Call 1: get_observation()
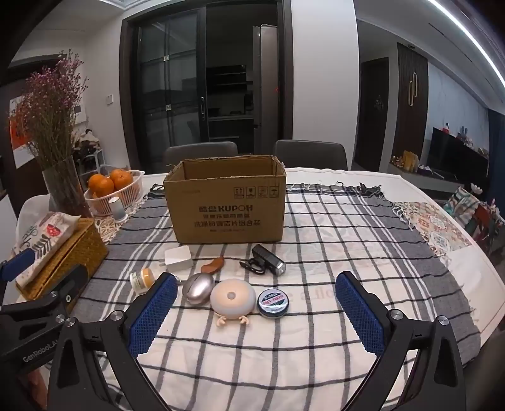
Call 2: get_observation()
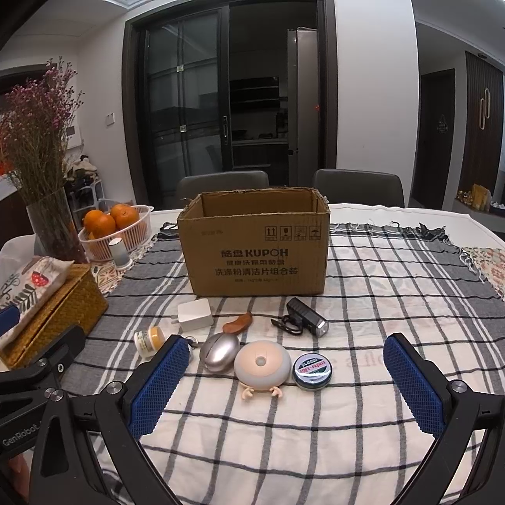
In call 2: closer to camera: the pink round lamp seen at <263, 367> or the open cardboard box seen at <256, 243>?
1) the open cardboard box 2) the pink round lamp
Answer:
2)
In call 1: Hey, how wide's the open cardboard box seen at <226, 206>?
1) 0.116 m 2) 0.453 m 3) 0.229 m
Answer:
3)
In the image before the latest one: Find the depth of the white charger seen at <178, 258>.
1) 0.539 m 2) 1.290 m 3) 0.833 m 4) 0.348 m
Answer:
4)
